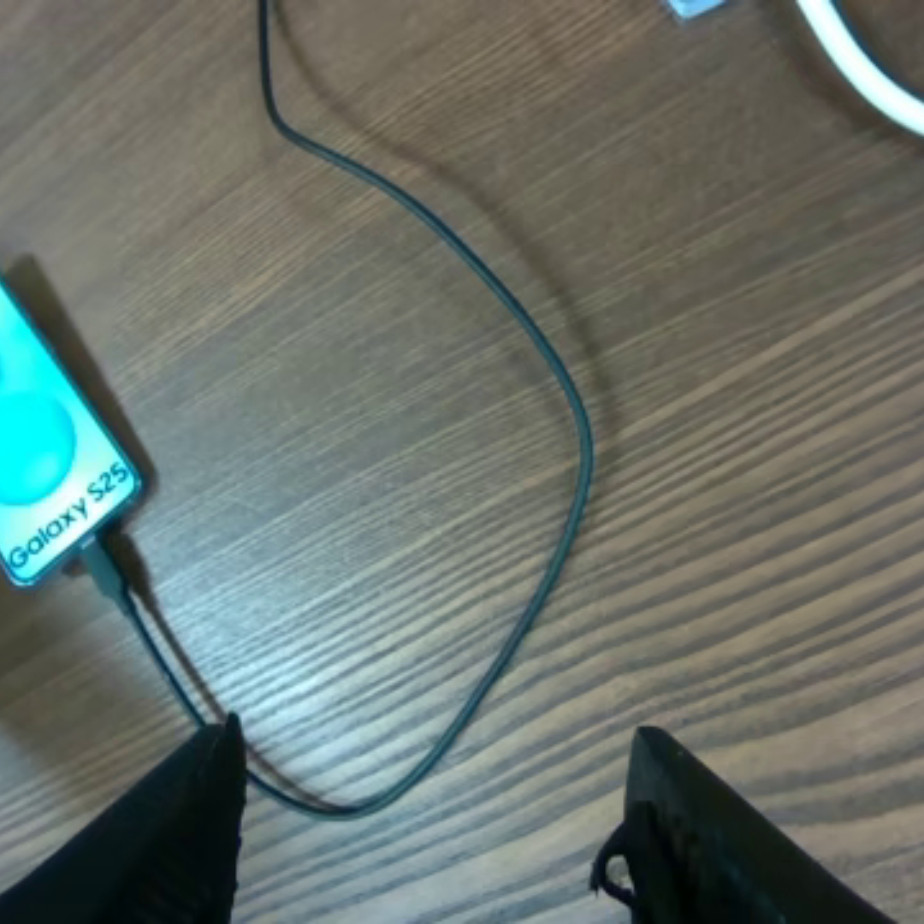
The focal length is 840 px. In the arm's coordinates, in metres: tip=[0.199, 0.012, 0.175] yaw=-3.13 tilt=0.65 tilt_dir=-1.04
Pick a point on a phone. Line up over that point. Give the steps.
Phone: at (44, 476)
Going straight down, the gripper lands at: (640, 636)
Offset right in the image ≈ -0.242 m
Offset up in the image ≈ 0.059 m
Image right, in the arm's axes = (cos(yaw), sin(yaw)) = (cos(-3.13), sin(-3.13)) = (-1.000, -0.012)
Image up, in the arm's axes = (-sin(yaw), cos(yaw)) = (0.012, -1.000)
Move = offset right × image right + offset up × image up = -0.242 × (-1.000, -0.012) + 0.059 × (0.012, -1.000) = (0.243, -0.056) m
Goal = tip + move = (0.199, 0.012) + (0.243, -0.056) = (0.442, -0.044) m
Length of the move = √(0.243² + (-0.056)²) = 0.249 m
Lined up already (within 0.02 m)? 0.249 ≥ 0.02, so no
